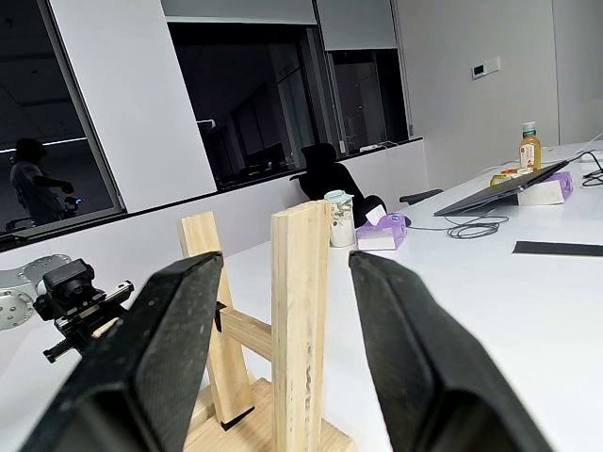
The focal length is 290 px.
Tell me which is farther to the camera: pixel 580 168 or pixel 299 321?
pixel 580 168

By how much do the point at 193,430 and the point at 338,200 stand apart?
1.995 ft

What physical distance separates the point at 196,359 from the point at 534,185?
0.950 metres

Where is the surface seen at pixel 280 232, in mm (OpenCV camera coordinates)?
(-8, -6, 170)

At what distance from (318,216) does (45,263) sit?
36.2 centimetres

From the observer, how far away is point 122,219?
1.345m

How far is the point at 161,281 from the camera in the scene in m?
0.074

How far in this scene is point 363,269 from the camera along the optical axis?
87mm

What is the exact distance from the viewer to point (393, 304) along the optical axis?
0.220 ft

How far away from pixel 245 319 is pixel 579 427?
290mm

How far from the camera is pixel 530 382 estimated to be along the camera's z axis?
0.914 feet

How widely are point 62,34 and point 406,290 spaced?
1.783 m

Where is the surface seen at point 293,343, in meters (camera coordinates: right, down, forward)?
(0.000, 0.066, 0.188)

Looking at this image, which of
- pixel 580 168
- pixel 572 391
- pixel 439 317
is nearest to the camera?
pixel 439 317

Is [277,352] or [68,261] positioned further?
[68,261]

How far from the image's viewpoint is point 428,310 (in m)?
0.064

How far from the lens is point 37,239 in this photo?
1.224 metres

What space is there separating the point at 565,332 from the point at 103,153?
1.649m

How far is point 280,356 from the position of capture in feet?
0.633

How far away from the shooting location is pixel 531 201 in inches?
29.86

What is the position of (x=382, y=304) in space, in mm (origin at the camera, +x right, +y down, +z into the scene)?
(23, 16, 73)

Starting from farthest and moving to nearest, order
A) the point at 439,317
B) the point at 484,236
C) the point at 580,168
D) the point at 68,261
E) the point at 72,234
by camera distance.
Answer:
the point at 72,234 > the point at 580,168 > the point at 484,236 > the point at 68,261 > the point at 439,317

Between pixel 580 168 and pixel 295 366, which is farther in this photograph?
pixel 580 168
